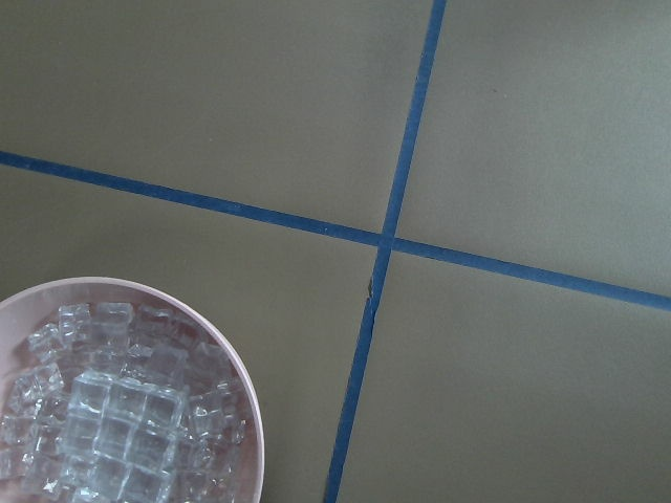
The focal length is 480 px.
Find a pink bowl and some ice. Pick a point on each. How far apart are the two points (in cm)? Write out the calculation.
Pink bowl: at (26, 309), depth ≈ 29.5 cm
Ice: at (13, 456), depth ≈ 31.7 cm
Difference across the image ≈ 10.2 cm
Depth difference = 31.7 − 29.5 = 2.2 cm
Straight-line distance = √(difference across the image² + depth difference²) = √(10.2² + 2.2²) = 10.4 cm
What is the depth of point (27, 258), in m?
0.38
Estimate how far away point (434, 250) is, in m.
0.37
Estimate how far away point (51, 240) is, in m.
0.38
